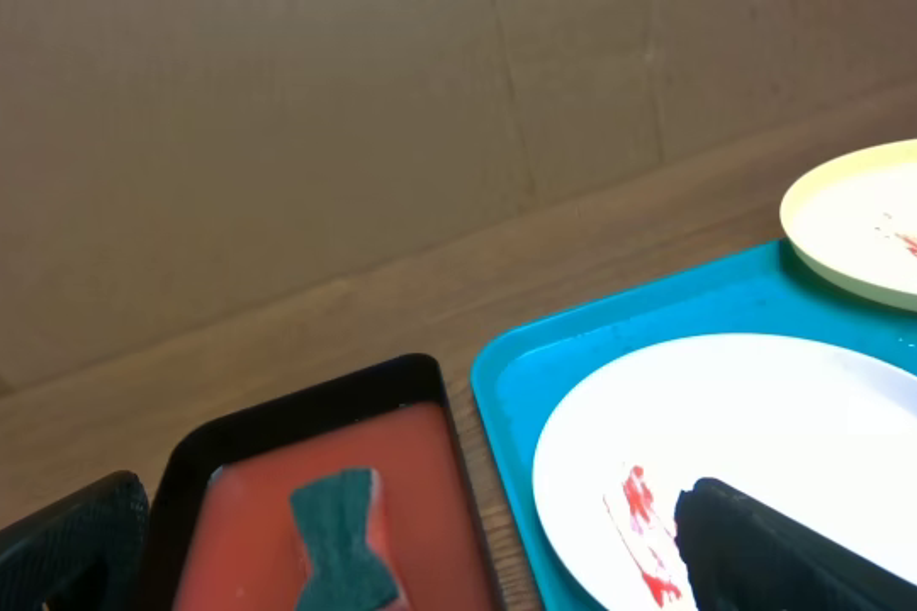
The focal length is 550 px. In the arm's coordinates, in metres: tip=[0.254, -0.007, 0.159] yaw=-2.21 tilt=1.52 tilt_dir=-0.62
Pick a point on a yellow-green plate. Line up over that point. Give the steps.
Yellow-green plate: at (866, 213)
Where the gripper would land: below the picture
Gap right in the picture: about 0.283 m
Gap up in the picture: about 0.295 m
Picture right, in the arm's axes = (cos(yaw), sin(yaw)) = (cos(-2.21), sin(-2.21)) = (-0.597, -0.803)
Picture up, in the arm's axes = (-sin(yaw), cos(yaw)) = (0.803, -0.597)
Move = gap right * picture right + gap up * picture up = 0.283 * (-0.597, -0.803) + 0.295 * (0.803, -0.597) = (0.068, -0.403) m
Goal = tip + move = (0.254, -0.007) + (0.068, -0.403) = (0.322, -0.410) m
Distance to move = sqrt(0.068^2 + (-0.403)^2) = 0.409 m
Lined up to begin with (within 0.02 m)? 0.409 >= 0.02, so no
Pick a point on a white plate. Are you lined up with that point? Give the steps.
White plate: at (770, 413)
Where the gripper would land: below the picture
Gap right in the picture: about 0.142 m
Gap up in the picture: about 0.152 m
Picture right, in the arm's axes = (cos(yaw), sin(yaw)) = (cos(-2.21), sin(-2.21)) = (-0.597, -0.803)
Picture up, in the arm's axes = (-sin(yaw), cos(yaw)) = (0.803, -0.597)
Move = gap right * picture right + gap up * picture up = 0.142 * (-0.597, -0.803) + 0.152 * (0.803, -0.597) = (0.037, -0.205) m
Goal = tip + move = (0.254, -0.007) + (0.037, -0.205) = (0.291, -0.212) m
Distance to move = sqrt(0.037^2 + (-0.205)^2) = 0.208 m
Lined up (within 0.02 m)? 0.208 >= 0.02, so no
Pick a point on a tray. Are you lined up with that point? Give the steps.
Tray: at (754, 291)
Where the gripper would land: below the picture
Gap right in the picture: about 0.192 m
Gap up in the picture: about 0.265 m
Picture right, in the arm's axes = (cos(yaw), sin(yaw)) = (cos(-2.21), sin(-2.21)) = (-0.597, -0.803)
Picture up, in the arm's axes = (-sin(yaw), cos(yaw)) = (0.803, -0.597)
Move = gap right * picture right + gap up * picture up = 0.192 * (-0.597, -0.803) + 0.265 * (0.803, -0.597) = (0.098, -0.312) m
Goal = tip + move = (0.254, -0.007) + (0.098, -0.312) = (0.352, -0.319) m
Distance to move = sqrt(0.098^2 + (-0.312)^2) = 0.327 m
Lined up (within 0.02 m)? 0.327 >= 0.02, so no
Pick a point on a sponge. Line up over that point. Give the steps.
Sponge: at (338, 516)
Where the gripper would land: below the picture
Gap right in the picture: about -0.086 m
Gap up in the picture: about 0.131 m
Picture right, in the arm's axes = (cos(yaw), sin(yaw)) = (cos(-2.21), sin(-2.21)) = (-0.597, -0.803)
Picture up, in the arm's axes = (-sin(yaw), cos(yaw)) = (0.803, -0.597)
Move = gap right * picture right + gap up * picture up = -0.086 * (-0.597, -0.803) + 0.131 * (0.803, -0.597) = (0.157, -0.009) m
Goal = tip + move = (0.254, -0.007) + (0.157, -0.009) = (0.411, -0.016) m
Distance to move = sqrt(0.157^2 + (-0.009)^2) = 0.157 m
Lined up to begin with (within 0.02 m)? 0.157 >= 0.02, so no
